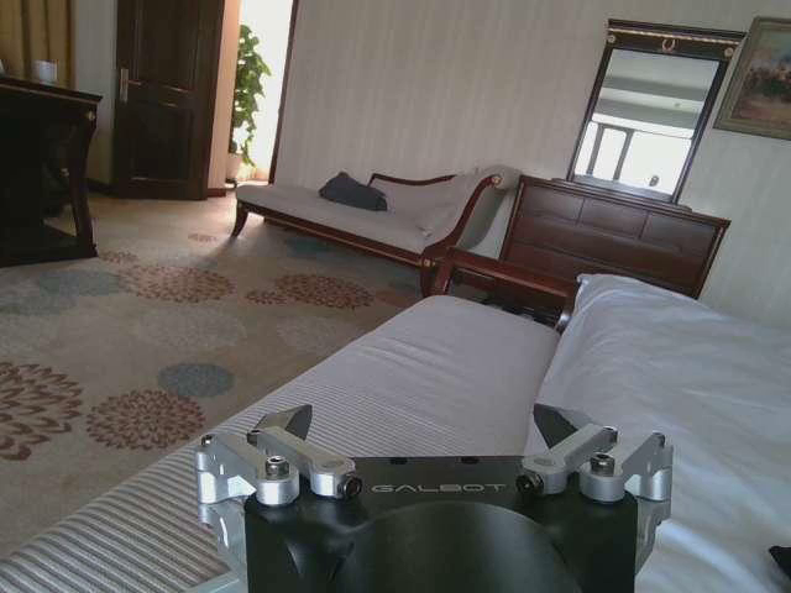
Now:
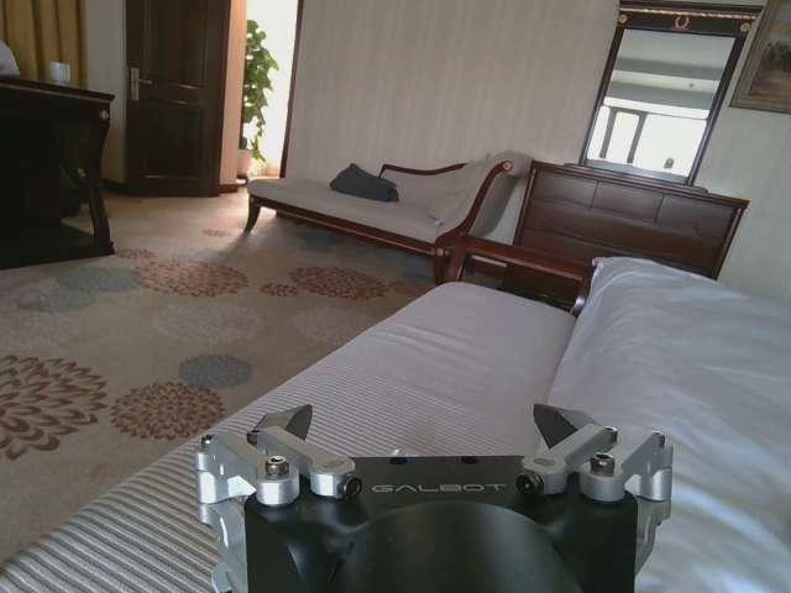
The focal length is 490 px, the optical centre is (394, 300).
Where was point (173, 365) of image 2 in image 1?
[153, 372]
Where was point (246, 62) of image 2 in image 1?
[238, 67]
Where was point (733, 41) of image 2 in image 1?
[717, 65]
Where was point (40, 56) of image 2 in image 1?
[27, 54]
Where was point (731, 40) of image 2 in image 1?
[715, 63]
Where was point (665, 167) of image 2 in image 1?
[650, 184]
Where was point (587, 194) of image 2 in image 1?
[574, 209]
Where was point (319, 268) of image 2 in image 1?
[305, 276]
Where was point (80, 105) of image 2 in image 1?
[67, 105]
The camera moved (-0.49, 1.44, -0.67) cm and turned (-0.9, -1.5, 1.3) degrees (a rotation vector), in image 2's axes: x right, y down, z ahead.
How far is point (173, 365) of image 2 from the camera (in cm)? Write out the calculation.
Match in image 1: (153, 372)
Lens distortion: small
Corrected for the turn = (153, 372) rotated by (0.9, 1.5, -1.3) degrees = (171, 369)
Parallax in y = 369 − 365 = 4 px, too small to triangulate
Estimated depth ≈ 159.5 cm
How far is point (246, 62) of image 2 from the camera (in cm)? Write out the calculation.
Match in image 1: (238, 67)
Lens distortion: small
Corrected for the turn = (238, 67) rotated by (0.9, 1.5, -1.3) degrees = (246, 63)
Parallax in y = 63 − 62 = 1 px, too small to triangulate
Estimated depth ≈ 458.7 cm
